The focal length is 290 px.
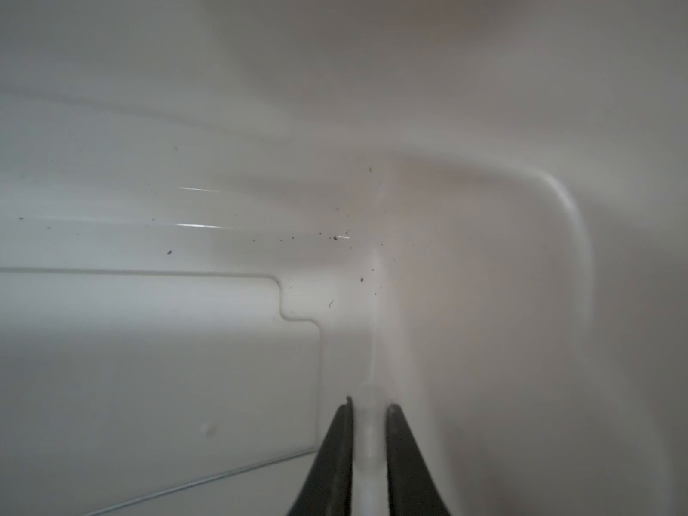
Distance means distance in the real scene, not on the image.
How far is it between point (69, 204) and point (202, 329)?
0.220 ft

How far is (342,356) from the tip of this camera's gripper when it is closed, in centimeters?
5.4

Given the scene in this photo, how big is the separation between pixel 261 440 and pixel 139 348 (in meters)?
0.07

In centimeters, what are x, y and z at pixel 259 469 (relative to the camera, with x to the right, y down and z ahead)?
(-4.0, 9.6, 14.4)

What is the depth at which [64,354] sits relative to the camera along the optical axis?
127 millimetres

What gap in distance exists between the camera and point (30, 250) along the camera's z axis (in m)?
0.12

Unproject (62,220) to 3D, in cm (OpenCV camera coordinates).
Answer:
(-10.8, -1.4, 12.3)

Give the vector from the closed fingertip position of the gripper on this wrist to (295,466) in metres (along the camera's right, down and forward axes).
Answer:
(-0.031, 0.047, 0.054)

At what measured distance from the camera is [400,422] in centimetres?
8.1

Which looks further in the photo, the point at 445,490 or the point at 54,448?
the point at 445,490

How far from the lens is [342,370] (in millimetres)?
148

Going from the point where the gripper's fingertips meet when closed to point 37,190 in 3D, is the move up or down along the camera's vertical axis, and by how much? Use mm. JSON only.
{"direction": "up", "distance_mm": 74}

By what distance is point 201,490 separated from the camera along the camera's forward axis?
0.460 feet

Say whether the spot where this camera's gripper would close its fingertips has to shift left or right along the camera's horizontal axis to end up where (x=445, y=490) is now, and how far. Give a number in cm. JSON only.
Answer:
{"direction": "right", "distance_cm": 4.6}

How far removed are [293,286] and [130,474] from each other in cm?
10.2

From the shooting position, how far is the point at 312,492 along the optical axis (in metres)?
0.06

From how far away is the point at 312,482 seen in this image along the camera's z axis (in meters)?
0.07

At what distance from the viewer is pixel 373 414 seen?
14.5 centimetres

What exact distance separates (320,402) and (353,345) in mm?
31

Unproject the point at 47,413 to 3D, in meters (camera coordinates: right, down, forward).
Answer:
(-0.118, 0.058, 0.127)

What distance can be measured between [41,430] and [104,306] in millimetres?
51

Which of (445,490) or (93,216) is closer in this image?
(93,216)

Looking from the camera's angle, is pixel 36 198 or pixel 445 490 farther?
pixel 445 490

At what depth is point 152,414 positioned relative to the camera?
0.13 meters

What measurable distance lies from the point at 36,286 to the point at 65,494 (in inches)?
3.20
